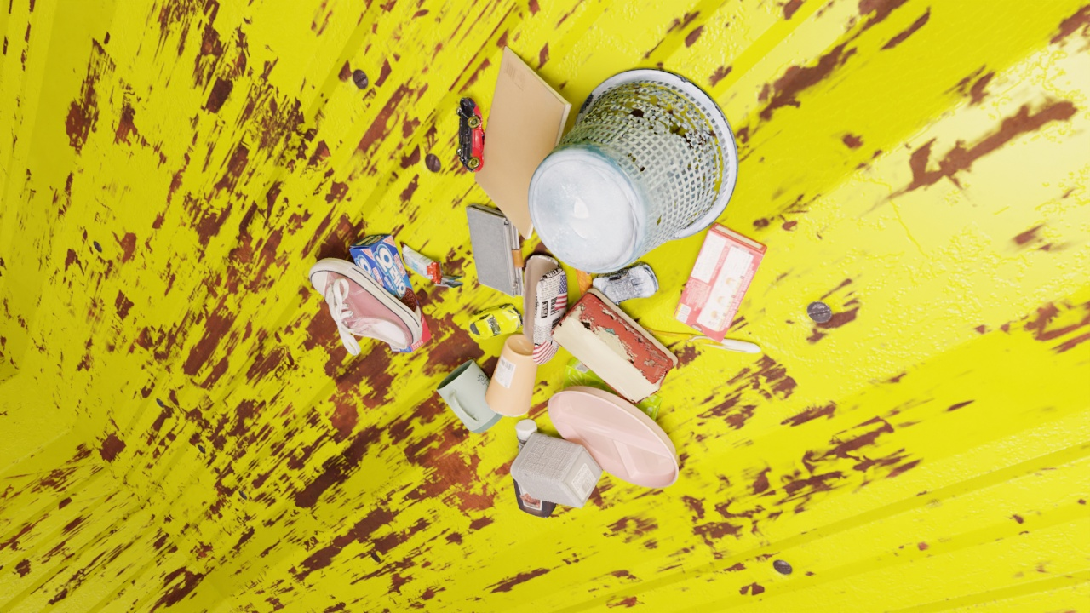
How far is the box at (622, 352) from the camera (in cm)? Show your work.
Edges: (568, 311), (660, 388)
Actual size ~ 17.1 cm
Size in pixels = sqrt((660 - 568)**2 + (388 - 311)**2) = 120 px
Focal length ~ 780 px
Distance = focal length * actual size / size in pixels = 780 * 17.1 / 120 = 111.2 cm
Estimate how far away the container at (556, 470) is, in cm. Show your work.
Edges: (514, 459), (597, 482)
Actual size ~ 14.2 cm
Size in pixels = sqrt((597 - 514)**2 + (482 - 459)**2) = 86 px
Distance = focal length * actual size / size in pixels = 780 * 14.2 / 86 = 128.8 cm
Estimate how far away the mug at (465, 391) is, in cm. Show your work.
Edges: (452, 371), (494, 424)
Actual size ~ 11.6 cm
Size in pixels = sqrt((494 - 452)**2 + (424 - 371)**2) = 68 px
Distance = focal length * actual size / size in pixels = 780 * 11.6 / 68 = 133.1 cm
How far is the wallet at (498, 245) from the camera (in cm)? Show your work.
Edges: (490, 207), (503, 293)
Actual size ~ 13.1 cm
Size in pixels = sqrt((503 - 490)**2 + (293 - 207)**2) = 87 px
Distance = focal length * actual size / size in pixels = 780 * 13.1 / 87 = 117.4 cm
